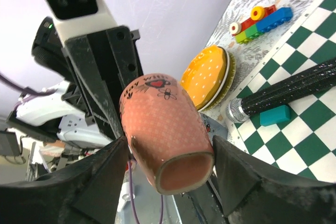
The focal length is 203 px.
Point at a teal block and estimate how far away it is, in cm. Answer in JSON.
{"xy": [274, 115], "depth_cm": 35.1}
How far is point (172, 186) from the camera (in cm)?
13.6
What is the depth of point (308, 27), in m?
0.365
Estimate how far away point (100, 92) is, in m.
0.182
